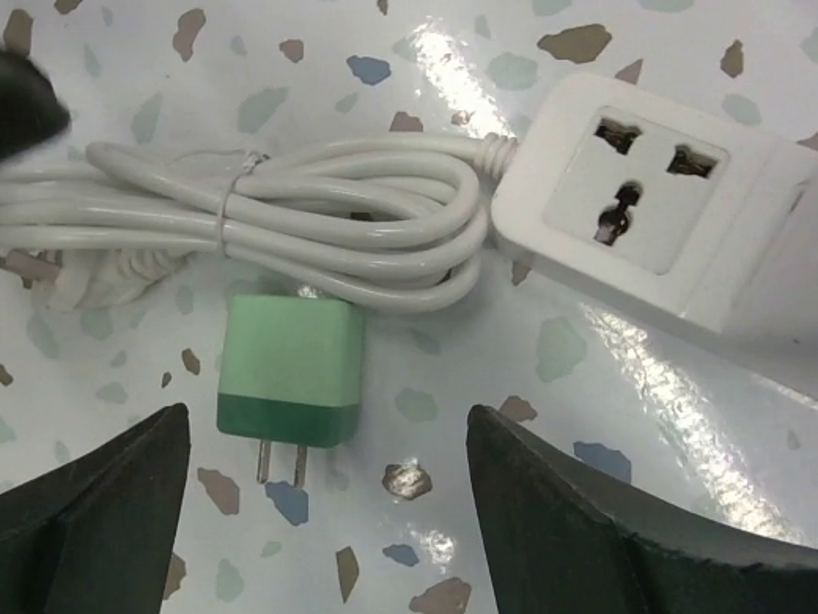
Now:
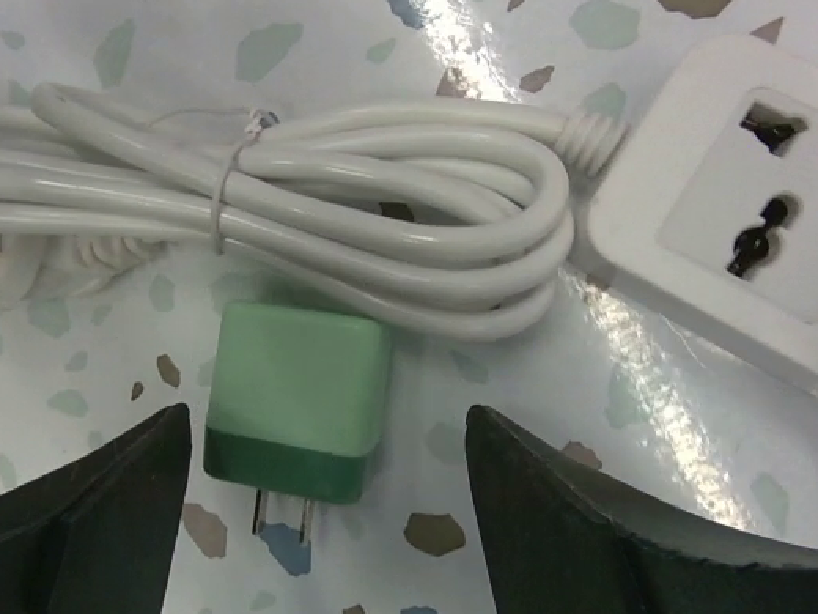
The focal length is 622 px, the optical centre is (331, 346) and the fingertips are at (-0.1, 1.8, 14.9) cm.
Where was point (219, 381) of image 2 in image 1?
[227, 358]
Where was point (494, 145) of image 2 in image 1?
[425, 163]
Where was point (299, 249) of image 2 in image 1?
[283, 248]
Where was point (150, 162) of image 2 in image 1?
[171, 190]
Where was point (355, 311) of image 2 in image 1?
[330, 295]
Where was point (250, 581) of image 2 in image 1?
[260, 532]
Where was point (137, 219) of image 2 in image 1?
[163, 233]
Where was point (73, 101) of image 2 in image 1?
[115, 150]
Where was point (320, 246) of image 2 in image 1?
[298, 244]
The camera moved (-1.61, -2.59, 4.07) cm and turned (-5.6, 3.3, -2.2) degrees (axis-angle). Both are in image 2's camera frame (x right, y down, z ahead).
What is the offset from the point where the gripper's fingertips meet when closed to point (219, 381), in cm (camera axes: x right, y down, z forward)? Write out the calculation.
Same point in image 1: (227, 358)
Lens distortion: small
With the camera's turn undone = (227, 358) rotated by (5.6, -3.3, 2.2) degrees = (190, 292)
Disparity in y = 292 − 381 = -89 px
Pixels from centre = 292 − 346 = -54 px
Depth = (focal length × move down − pixels from centre × move ahead) / disparity = (622 × (-2.59) − (-54) × 4.07) / (-89) = (-1610.98 − (-219.78)) / (-89) = -1391.2 / (-89) = 15.6 cm
Right of the camera = (x − centre x) × depth / focal length = (219 − 331) × 15.6 / 622 = -2.8 cm
Down from the camera = (y − centre y) × depth / focal length = (381 − 346) × 15.6 / 622 = 0.9 cm
From the fingertips = (right, down, depth) − fingertips = (-2.8, 0.9, 15.6) − (-0.1, 1.8, 14.9) = (-2.7, -0.9, 0.7) cm
Is that point where the fingertips would close? maybe
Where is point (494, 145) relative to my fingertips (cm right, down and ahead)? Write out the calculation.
Same point in image 1: (425, 163)
Lens distortion: small
With the camera's turn undone = (425, 163) rotated by (5.6, -3.3, 2.2) degrees = (399, 100)
Disparity in x = 399 − 494 = -95 px
Pixels from centre = 399 − 331 = 68 px
Depth = (focal length × move right − pixels from centre × move ahead) / disparity = (622 × (-1.61) − 68 × 4.07) / (-95) = (-1001.42 − 276.76) / (-95) = -1278.18 / (-95) = 13.5 cm
Right of the camera = (x − centre x) × depth / focal length = (494 − 331) × 13.5 / 622 = 3.5 cm
Down from the camera = (y − centre y) × depth / focal length = (145 − 346) × 13.5 / 622 = -4.4 cm
From the fingertips = (right, down, depth) − fingertips = (3.5, -4.4, 13.5) − (-0.1, 1.8, 14.9) = (3.6, -6.2, -1.4) cm
Is that point where the fingertips would close? no
